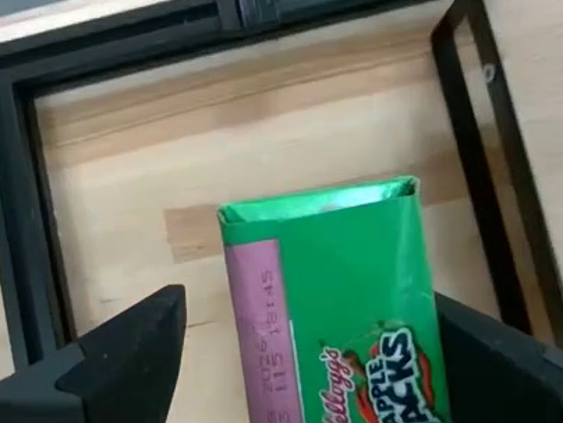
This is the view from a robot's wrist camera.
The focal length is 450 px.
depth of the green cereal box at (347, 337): 3.2 inches
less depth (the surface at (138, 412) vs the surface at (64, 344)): the surface at (138, 412)
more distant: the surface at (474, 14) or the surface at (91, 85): the surface at (91, 85)
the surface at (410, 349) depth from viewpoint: 3.2 inches
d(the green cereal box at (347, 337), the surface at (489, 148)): 5.2 inches
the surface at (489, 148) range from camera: 7.2 inches
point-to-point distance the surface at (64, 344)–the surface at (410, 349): 6.4 inches
